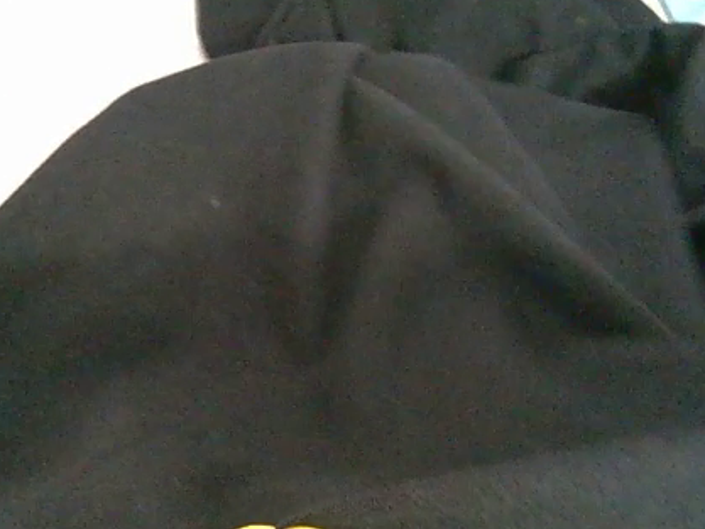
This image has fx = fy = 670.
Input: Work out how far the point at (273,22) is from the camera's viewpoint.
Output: 29.9 centimetres.
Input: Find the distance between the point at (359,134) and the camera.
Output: 23.5 centimetres.
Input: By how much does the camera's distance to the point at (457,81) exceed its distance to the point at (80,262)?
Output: 5.4 centimetres.
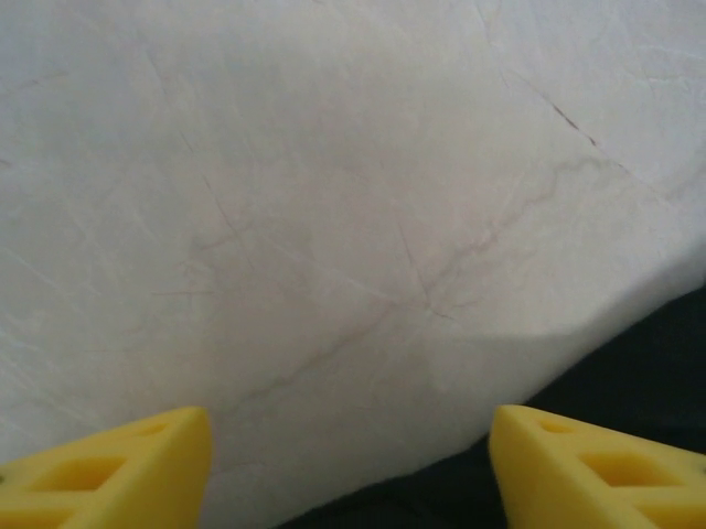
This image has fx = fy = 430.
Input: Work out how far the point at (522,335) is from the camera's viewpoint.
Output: 12.2 centimetres.
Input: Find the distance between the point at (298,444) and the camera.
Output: 10.9 centimetres.
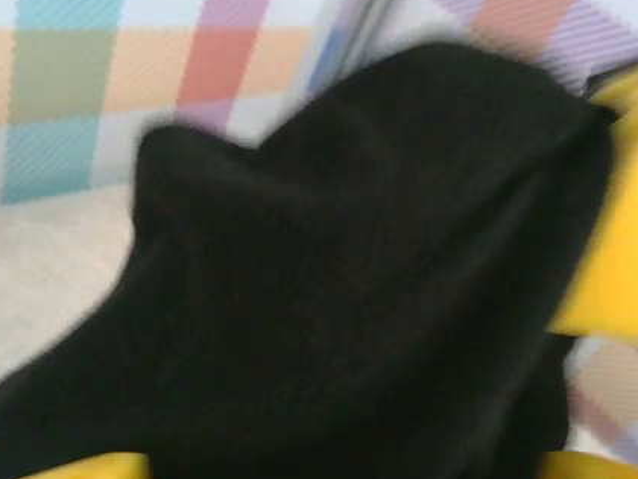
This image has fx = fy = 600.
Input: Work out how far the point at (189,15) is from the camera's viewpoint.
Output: 57.2 centimetres.
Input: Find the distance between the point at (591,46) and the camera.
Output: 61.7 centimetres.
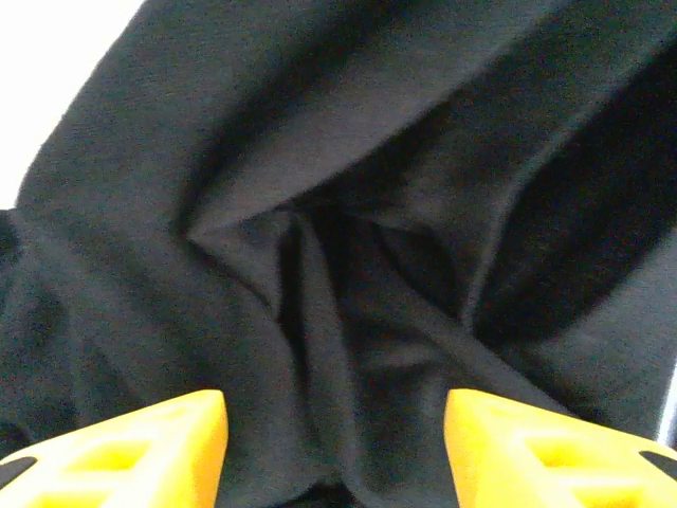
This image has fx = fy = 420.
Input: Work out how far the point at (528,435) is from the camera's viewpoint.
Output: 7.0 centimetres.
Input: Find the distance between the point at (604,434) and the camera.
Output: 6.9 centimetres.
